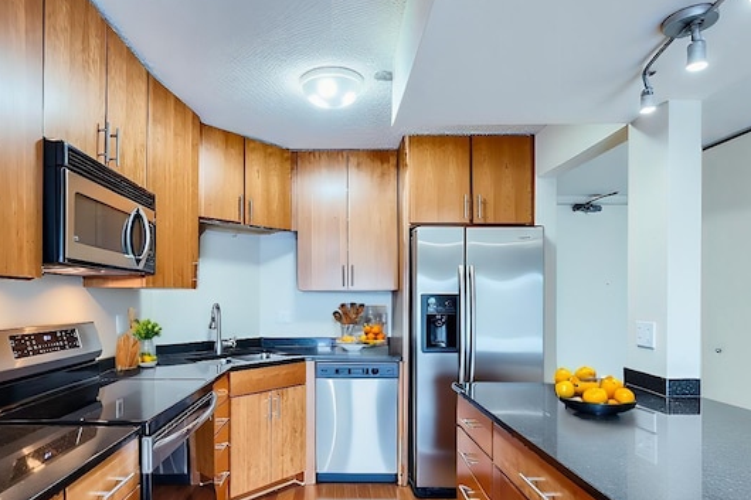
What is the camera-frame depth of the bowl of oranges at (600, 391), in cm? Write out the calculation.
Opposite edges: (554, 374), (634, 407)
Actual size across the view ~ 29.5 cm
Size in pixels = sqrt((634 - 554)**2 + (407 - 374)**2) = 87 px
Focal length ~ 500 px
Depth = focal length * actual size / size in pixels = 500 * 29.5 / 87 = 169.5 cm
